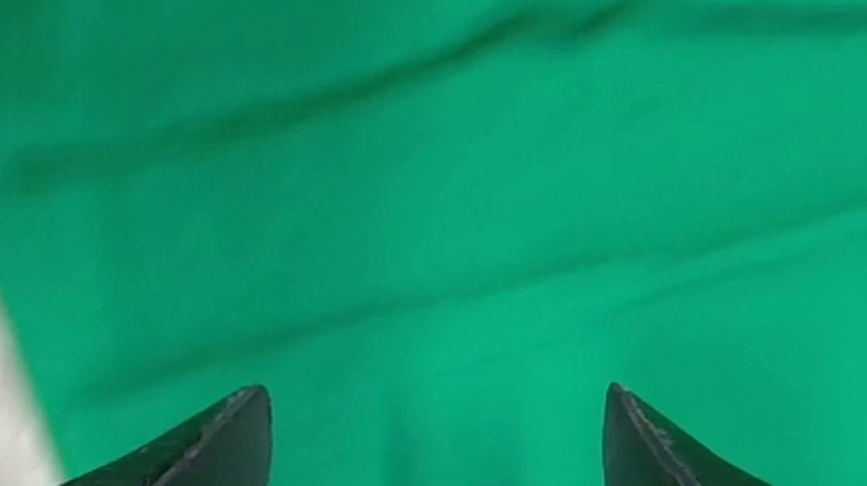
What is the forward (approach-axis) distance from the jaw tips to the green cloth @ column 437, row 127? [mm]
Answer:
91
